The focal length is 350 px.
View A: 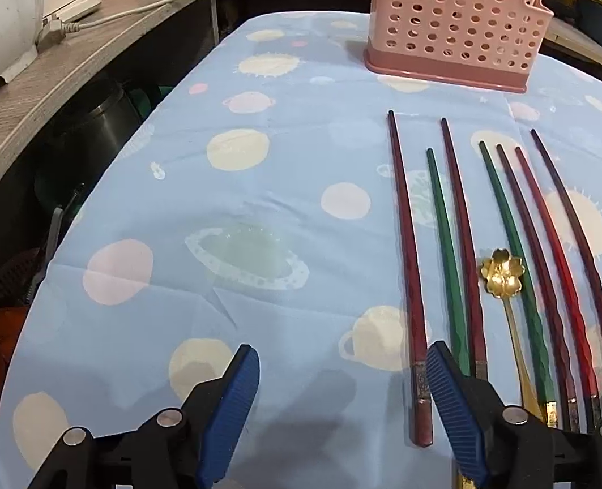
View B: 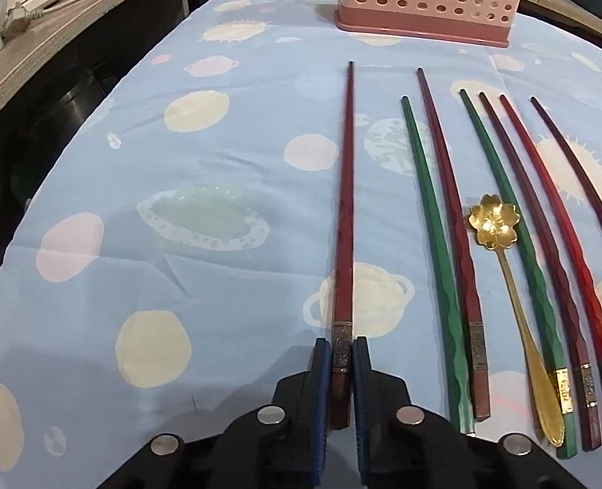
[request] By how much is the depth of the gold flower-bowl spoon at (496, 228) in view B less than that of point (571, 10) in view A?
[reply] 33.8 cm.
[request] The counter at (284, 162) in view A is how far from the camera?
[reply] 23.3 cm.
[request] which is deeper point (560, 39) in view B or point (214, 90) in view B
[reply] Point (560, 39) in view B.
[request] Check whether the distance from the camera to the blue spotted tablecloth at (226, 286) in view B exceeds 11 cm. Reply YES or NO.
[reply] YES.
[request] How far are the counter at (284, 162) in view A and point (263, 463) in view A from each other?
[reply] 18.2 cm.
